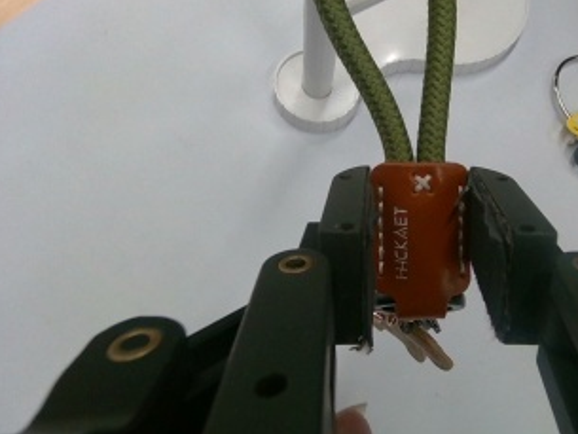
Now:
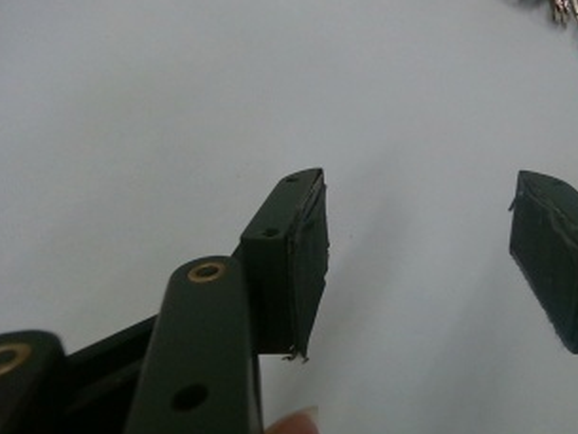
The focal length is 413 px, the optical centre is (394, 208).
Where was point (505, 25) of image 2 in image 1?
[573, 190]
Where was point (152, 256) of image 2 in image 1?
[397, 366]
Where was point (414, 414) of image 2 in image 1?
out of view
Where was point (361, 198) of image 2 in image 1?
hidden
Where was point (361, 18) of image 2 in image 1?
hidden
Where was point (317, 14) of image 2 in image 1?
hidden
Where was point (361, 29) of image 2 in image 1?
hidden
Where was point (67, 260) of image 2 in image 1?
[356, 371]
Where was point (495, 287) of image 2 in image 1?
hidden
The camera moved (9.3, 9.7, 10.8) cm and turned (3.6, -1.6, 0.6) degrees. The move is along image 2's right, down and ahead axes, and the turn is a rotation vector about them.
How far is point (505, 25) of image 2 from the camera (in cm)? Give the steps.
Same point in image 1: (573, 190)
Lens distortion: small
With the camera's turn undone = (573, 190) rotated by (-3.6, 1.6, -0.6) degrees = (587, 214)
Parallax in y = 214 - 25 = 189 px
Pixels from centre = 214 - 208 = 6 px
Depth = (focal length * move down - pixels from centre * move ahead) / parallax = (413 * 9.7 - 6 * 10.8) / 189 = (4006.1 - 64.8) / 189 = 3941.3 / 189 = 20.9 cm
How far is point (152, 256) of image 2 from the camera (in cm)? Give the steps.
Same point in image 1: (397, 366)
Lens distortion: small
With the camera's turn undone = (397, 366) rotated by (-3.6, 1.6, -0.6) degrees = (411, 397)
Parallax in x = 411 - 152 = 259 px
Pixels from centre = 411 - 394 = 17 px
Depth = (focal length * move right - pixels from centre * move ahead) / parallax = (413 * 9.3 - 17 * 10.8) / 259 = (3840.9 - 183.6) / 259 = 3657.3 / 259 = 14.1 cm
